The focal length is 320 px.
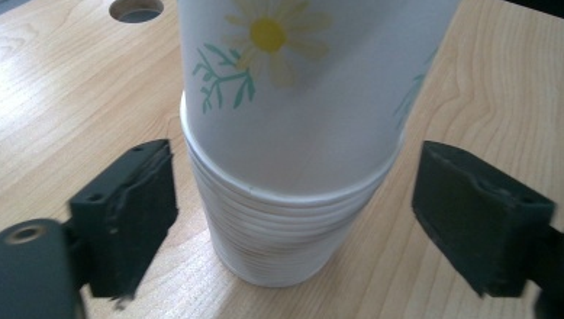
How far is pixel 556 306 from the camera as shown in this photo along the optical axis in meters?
0.062

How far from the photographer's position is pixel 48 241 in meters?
0.062

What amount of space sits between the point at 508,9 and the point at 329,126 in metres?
0.398

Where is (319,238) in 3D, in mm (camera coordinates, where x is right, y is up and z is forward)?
(13, -27, 108)

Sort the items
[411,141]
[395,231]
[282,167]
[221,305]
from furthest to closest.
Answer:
[411,141] > [395,231] > [221,305] > [282,167]

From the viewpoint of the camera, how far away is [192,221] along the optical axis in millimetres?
178

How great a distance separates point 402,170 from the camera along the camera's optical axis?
211 millimetres

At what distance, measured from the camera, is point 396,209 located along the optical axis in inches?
7.64

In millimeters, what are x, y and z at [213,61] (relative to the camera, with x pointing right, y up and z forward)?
(-14, 20, 66)

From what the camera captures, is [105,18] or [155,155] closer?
[155,155]

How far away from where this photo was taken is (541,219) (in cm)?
6.6

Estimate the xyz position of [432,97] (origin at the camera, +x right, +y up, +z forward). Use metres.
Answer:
(0.121, 0.050, 0.255)

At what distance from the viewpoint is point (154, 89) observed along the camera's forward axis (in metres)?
0.234

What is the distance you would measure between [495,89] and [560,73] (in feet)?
0.249

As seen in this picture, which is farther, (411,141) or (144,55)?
(144,55)

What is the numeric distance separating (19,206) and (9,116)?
0.247 ft

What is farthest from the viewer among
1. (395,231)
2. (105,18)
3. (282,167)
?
(105,18)

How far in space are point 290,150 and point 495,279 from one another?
0.055 m

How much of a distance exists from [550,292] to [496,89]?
10.06 inches

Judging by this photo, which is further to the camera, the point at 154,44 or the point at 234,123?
the point at 154,44

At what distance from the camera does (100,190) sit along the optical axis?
69mm

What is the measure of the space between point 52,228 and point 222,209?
0.046 m

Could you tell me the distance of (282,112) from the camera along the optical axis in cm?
6.7
